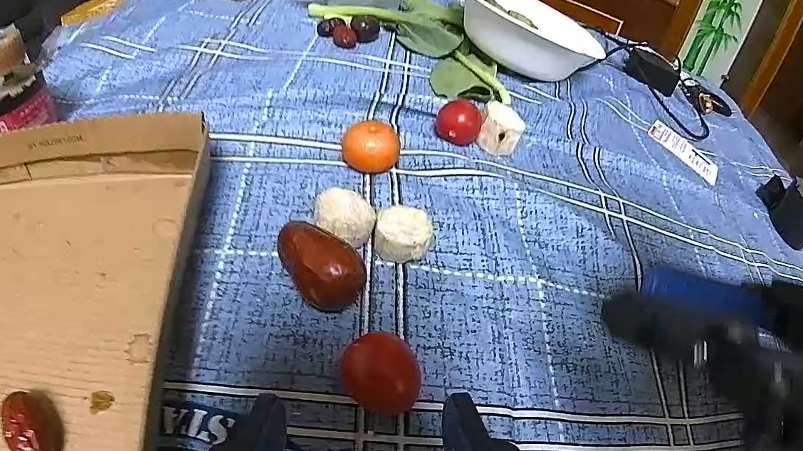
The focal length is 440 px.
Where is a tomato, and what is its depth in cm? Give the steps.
Position in the image: (378, 365)
Edges: (339, 373), (420, 373)
Size in pixels = 420 - 339 = 81 px
True size ~ 2.9 cm
Distance from the camera = focal length * true size / size in pixels = 440 * 2.9 / 81 = 15.8 cm
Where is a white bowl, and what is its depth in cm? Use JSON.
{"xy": [544, 54], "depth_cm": 30.3}
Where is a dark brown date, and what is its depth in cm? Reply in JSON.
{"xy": [30, 430], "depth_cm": 12.3}
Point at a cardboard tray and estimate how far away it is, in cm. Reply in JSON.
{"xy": [30, 260], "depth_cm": 18.3}
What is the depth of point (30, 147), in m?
0.197
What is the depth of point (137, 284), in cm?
18.4
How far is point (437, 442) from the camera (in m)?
0.163
